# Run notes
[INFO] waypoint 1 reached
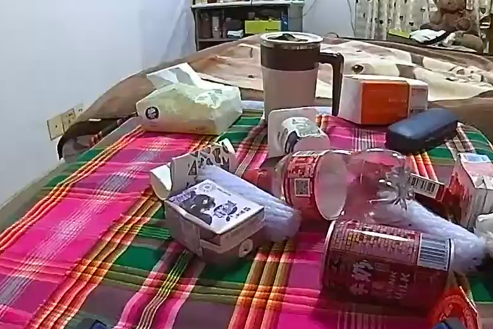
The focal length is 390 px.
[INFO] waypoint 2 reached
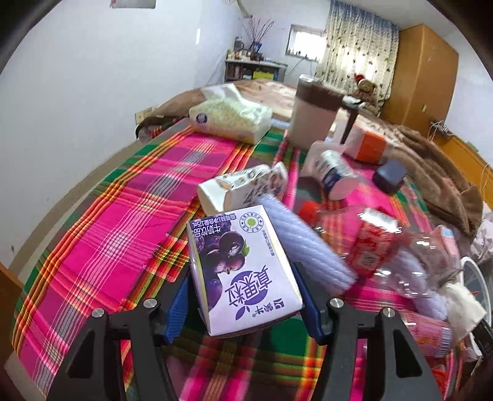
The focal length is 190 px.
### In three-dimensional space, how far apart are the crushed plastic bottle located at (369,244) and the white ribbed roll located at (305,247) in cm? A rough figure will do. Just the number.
5

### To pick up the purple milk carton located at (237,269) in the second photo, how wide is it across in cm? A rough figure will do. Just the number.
5

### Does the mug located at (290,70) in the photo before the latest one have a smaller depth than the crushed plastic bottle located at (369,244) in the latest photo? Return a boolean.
false

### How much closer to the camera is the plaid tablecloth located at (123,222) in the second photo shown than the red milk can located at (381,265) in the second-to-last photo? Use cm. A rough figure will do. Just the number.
7

